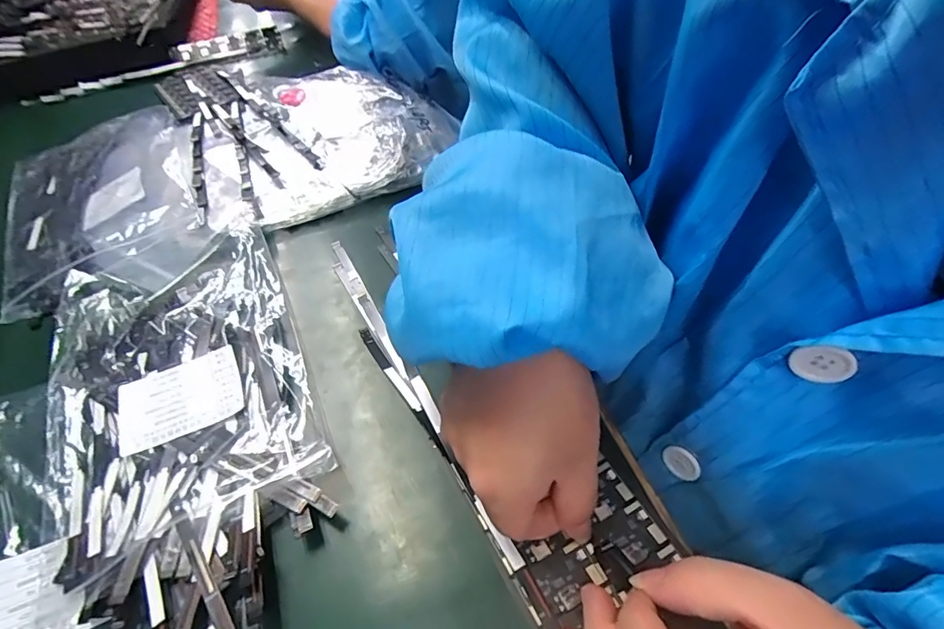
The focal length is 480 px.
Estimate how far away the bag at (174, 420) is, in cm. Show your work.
Endpoints: (76, 273), (158, 538)
Real span: about 17.4 cm
Span in pixels = sqrt((158 - 76)^2 + (538 - 273)^2) = 277 px
Depth = focal length * real span / span in pixels = 480 * 17.4 / 277 = 30.2 cm
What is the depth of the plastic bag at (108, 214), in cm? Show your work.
Endpoints: (2, 294), (218, 232)
Real span: about 19.3 cm
Span in pixels = sqrt((218 - 2)^2 + (294 - 232)^2) = 225 px
Depth = focal length * real span / span in pixels = 480 * 19.3 / 225 = 41.2 cm
